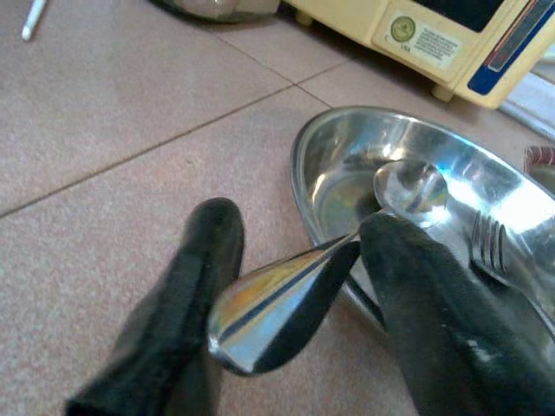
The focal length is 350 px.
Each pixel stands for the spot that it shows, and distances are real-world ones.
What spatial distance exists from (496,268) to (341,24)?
242 millimetres

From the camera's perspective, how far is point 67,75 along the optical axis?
18.0 centimetres

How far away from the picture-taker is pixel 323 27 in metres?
0.361

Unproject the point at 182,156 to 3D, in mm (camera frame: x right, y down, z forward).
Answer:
(-47, -24, 167)

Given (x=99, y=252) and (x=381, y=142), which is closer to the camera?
(x=99, y=252)

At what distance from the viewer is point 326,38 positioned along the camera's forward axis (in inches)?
13.61

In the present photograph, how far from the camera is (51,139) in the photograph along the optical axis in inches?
5.83

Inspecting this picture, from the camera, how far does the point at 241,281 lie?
0.247 ft

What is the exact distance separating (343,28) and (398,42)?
0.051 m

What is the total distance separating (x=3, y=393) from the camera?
0.087 metres

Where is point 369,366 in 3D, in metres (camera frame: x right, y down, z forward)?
(0.030, 0.054, 0.118)

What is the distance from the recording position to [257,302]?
0.069 m

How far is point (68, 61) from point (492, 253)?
252 millimetres

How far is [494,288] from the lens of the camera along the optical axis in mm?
180

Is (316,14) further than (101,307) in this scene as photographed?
Yes

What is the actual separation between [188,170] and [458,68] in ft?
0.805

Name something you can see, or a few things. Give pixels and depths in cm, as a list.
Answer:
- spoon (408, 185): 20.2 cm
